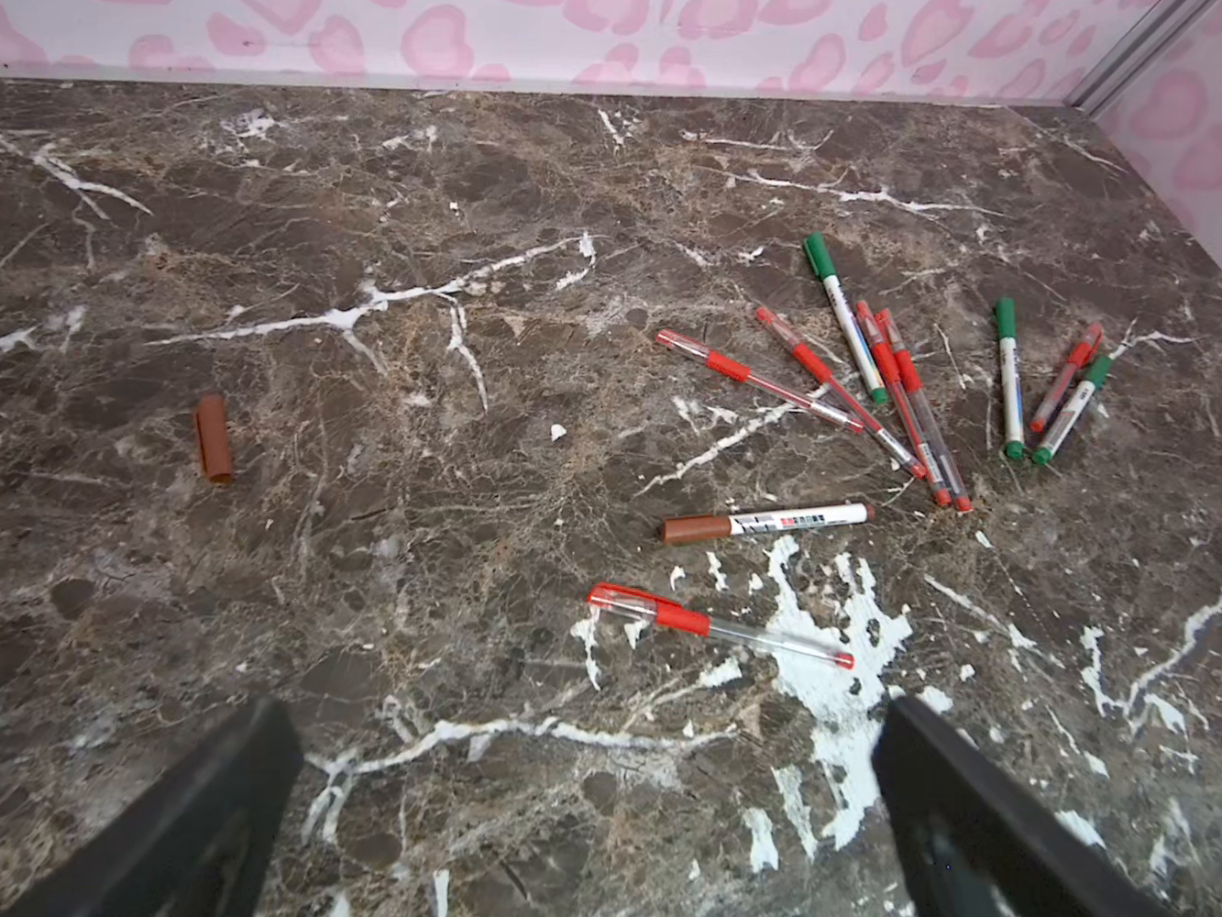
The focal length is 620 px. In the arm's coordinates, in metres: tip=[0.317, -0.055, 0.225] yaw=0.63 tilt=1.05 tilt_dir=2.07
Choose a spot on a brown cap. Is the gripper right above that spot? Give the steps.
Brown cap: pixel (215, 441)
Going straight down, the gripper lands at: (461, 777)
Error right in the image ≈ -0.136 m
Error up in the image ≈ 0.135 m
Image right, in the arm's axes = (cos(yaw), sin(yaw)) = (cos(0.63), sin(0.63)) = (0.808, 0.589)
Image up, in the arm's axes = (-sin(yaw), cos(yaw)) = (-0.589, 0.808)
Move = error right × image right + error up × image up = -0.136 × (0.808, 0.589) + 0.135 × (-0.589, 0.808) = (-0.189, 0.029) m
New position = tip + move = (0.317, -0.055) + (-0.189, 0.029) = (0.128, -0.026) m
Distance to move = √((-0.189)² + 0.029²) = 0.191 m
Lined up (within 0.02 m)? 0.191 ≥ 0.02, so no
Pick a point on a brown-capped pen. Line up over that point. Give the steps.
Brown-capped pen: pixel (770, 522)
Going straight down, the gripper lands at: (461, 777)
Error right in the image ≈ 0.167 m
Error up in the image ≈ 0.118 m
Image right, in the arm's axes = (cos(yaw), sin(yaw)) = (cos(0.63), sin(0.63)) = (0.808, 0.589)
Image up, in the arm's axes = (-sin(yaw), cos(yaw)) = (-0.589, 0.808)
Move = error right × image right + error up × image up = 0.167 × (0.808, 0.589) + 0.118 × (-0.589, 0.808) = (0.065, 0.194) m
New position = tip + move = (0.317, -0.055) + (0.065, 0.194) = (0.382, 0.139) m
Distance to move = √(0.065² + 0.194²) = 0.205 m
Lined up before moving (within 0.02 m)? 0.205 ≥ 0.02, so no
